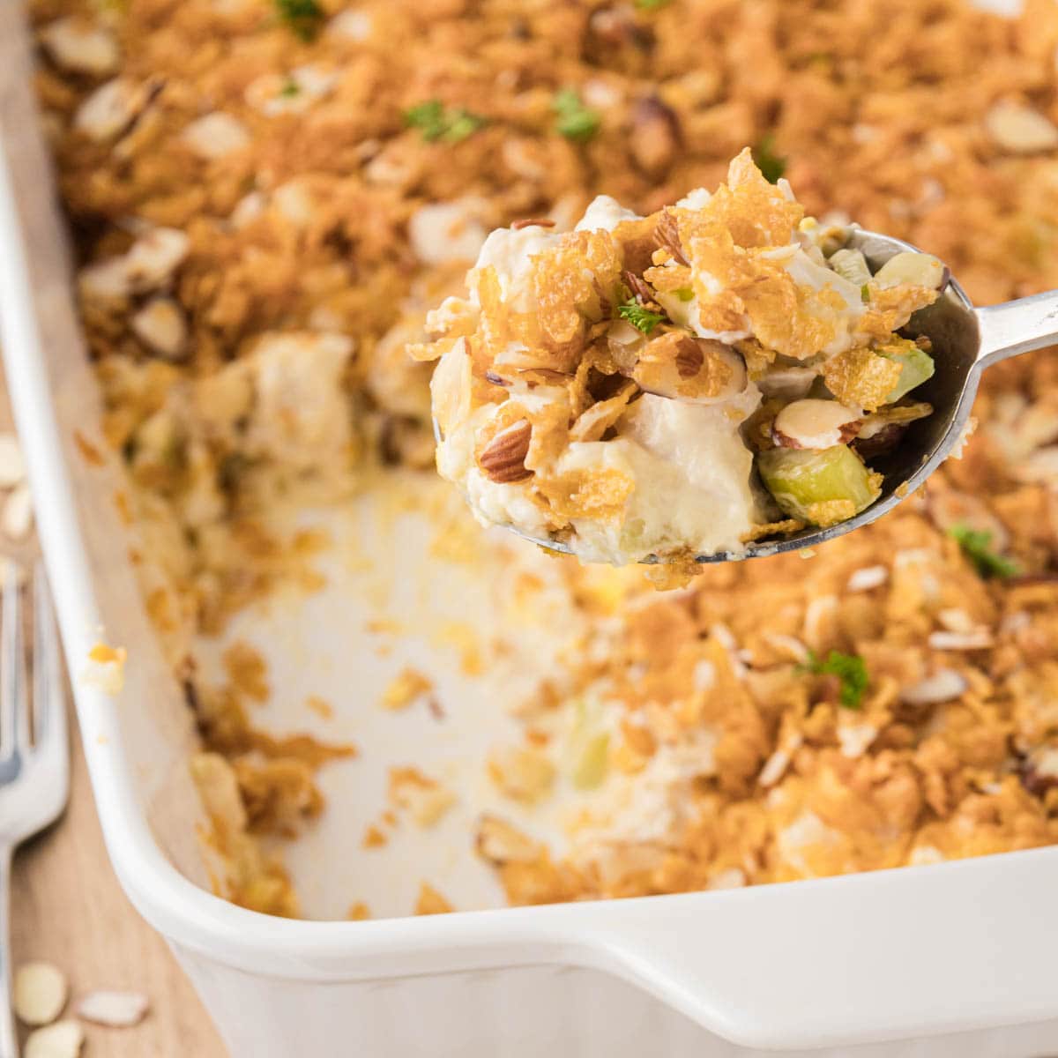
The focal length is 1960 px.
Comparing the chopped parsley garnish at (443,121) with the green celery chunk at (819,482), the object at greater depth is the chopped parsley garnish.
